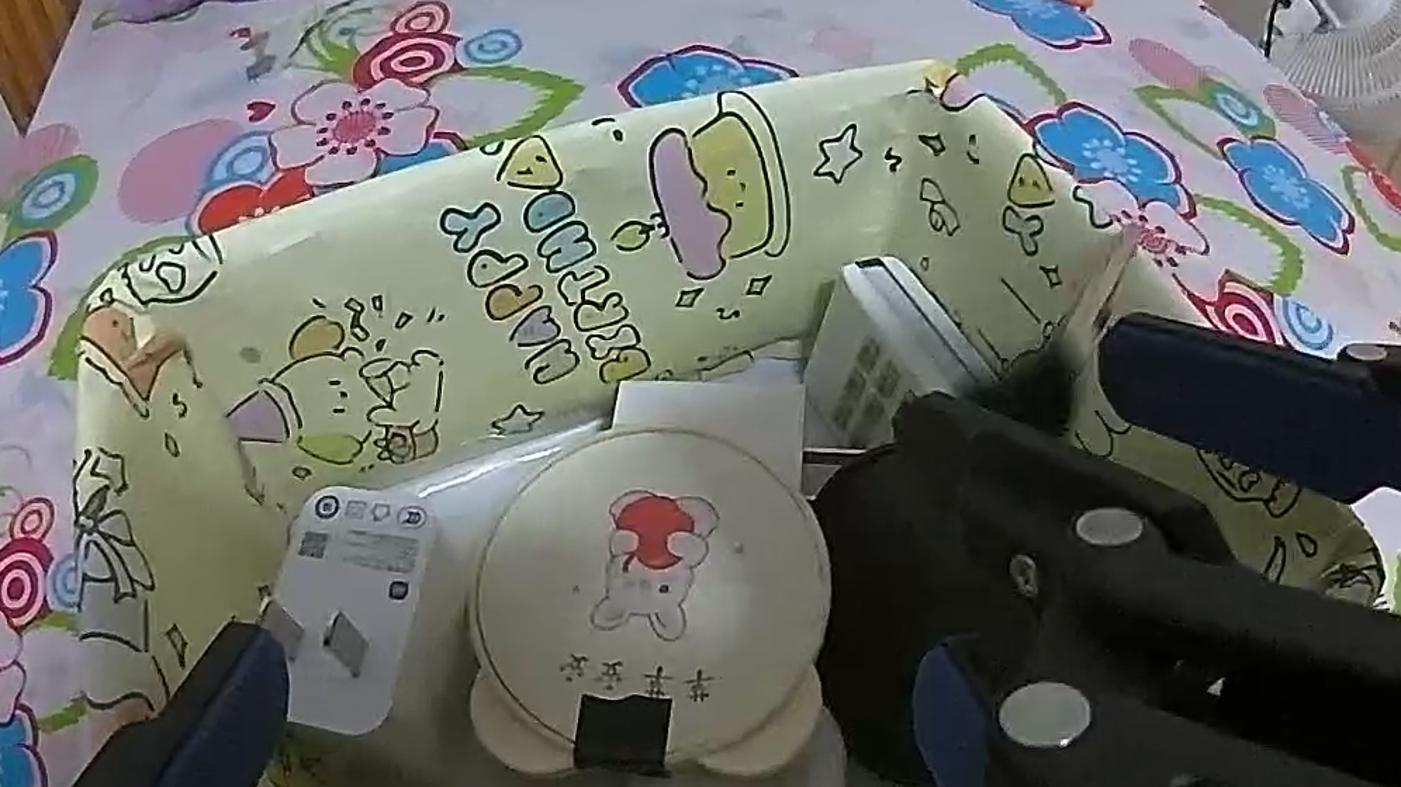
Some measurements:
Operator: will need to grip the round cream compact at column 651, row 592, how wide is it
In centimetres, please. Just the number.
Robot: 7
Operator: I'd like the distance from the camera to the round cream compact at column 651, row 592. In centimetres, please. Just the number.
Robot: 17
